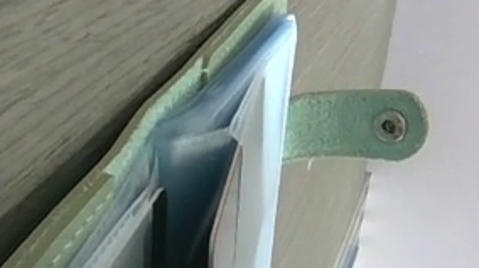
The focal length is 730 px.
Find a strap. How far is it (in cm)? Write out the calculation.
Position in the image: (344, 122)
Opposite edges: (355, 90), (355, 157)
Apparent size = 157 − 90 = 67 px
Actual size ≈ 2.1 cm
Distance = focal length × actual size / apparent size = 730 × 2.1 / 67 = 22.9 cm
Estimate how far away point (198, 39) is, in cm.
14.3
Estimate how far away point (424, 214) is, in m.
0.664
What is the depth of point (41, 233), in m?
0.098
